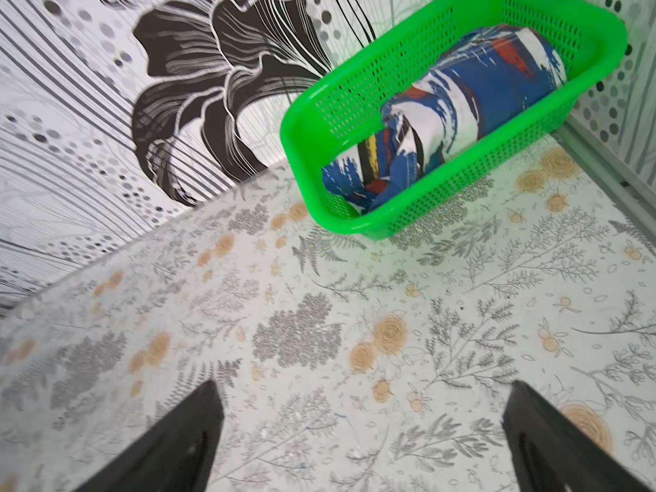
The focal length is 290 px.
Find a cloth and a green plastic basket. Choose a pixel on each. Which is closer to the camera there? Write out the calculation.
Cloth: pixel (500, 70), depth ~ 34.2 cm
Green plastic basket: pixel (330, 119), depth ~ 47.5 cm
Depths: 34.2 < 47.5
Closer to the camera: cloth
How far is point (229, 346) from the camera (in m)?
0.407
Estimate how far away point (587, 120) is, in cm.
41.1
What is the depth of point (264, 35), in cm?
43.3
